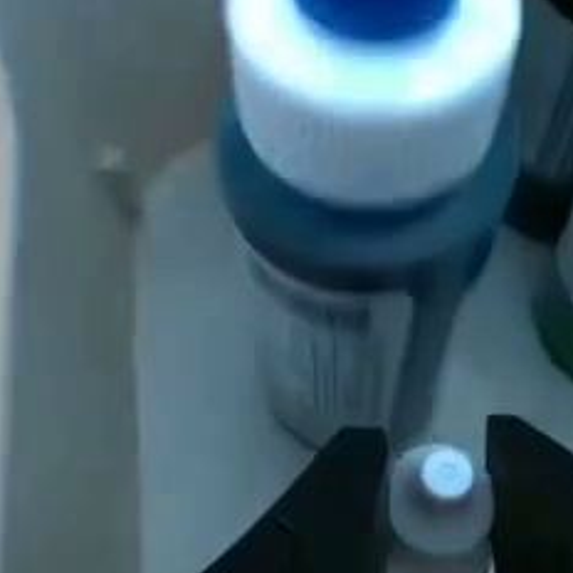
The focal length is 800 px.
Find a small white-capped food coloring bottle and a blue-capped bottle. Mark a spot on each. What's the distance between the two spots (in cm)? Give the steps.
Small white-capped food coloring bottle: at (430, 497), depth ≈ 9.4 cm
Blue-capped bottle: at (371, 11), depth ≈ 6.6 cm
Gap in the image plane ≈ 4.7 cm
Depth gap = 9.4 − 6.6 = 2.8 cm
Straight-line distance = √(gap in the image plane² + depth gap²) = √(4.7² + 2.8²) = 5.5 cm
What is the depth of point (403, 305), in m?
0.093
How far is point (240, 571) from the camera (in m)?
0.065
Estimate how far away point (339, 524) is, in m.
0.073
